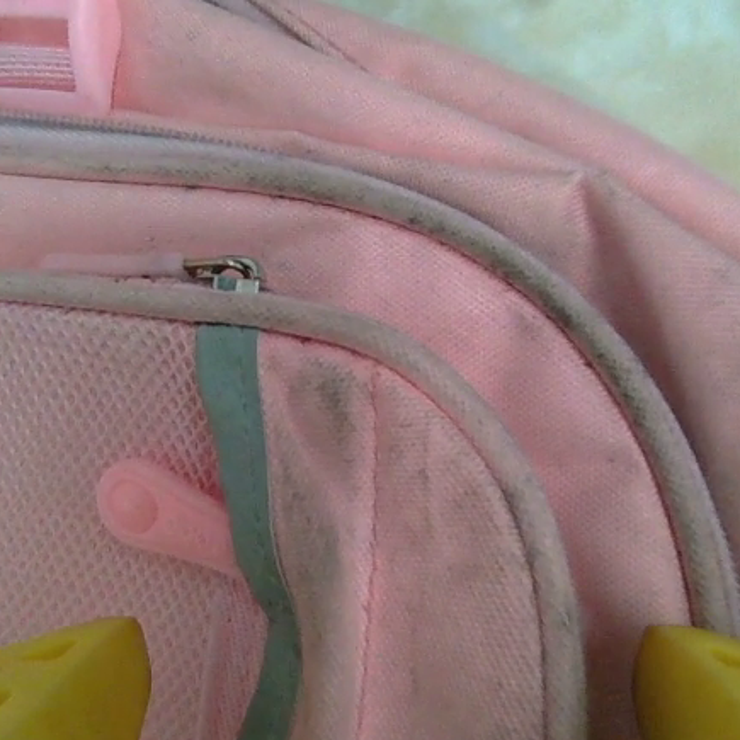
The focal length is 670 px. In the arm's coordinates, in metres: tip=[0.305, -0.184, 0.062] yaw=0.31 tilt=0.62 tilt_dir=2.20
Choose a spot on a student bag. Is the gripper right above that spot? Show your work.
Student bag: at (431, 511)
Spot straight below the gripper: (390, 658)
Offset right in the image ~ 0.007 m
Offset up in the image ~ 0.021 m
Image right, in the arm's axes = (cos(yaw), sin(yaw)) = (cos(0.31), sin(0.31)) = (0.952, 0.305)
Image up, in the arm's axes = (-sin(yaw), cos(yaw)) = (-0.305, 0.952)
Move = offset right * image right + offset up * image up = 0.007 * (0.952, 0.305) + 0.021 * (-0.305, 0.952) = (0.000, 0.022) m
Goal = tip + move = (0.305, -0.184) + (0.000, 0.022) = (0.305, -0.162) m
Length of the move = sqrt(0.000**2 + 0.022**2) = 0.022 m
Lined up (within 0.02 m)? 0.022 >= 0.02, so no
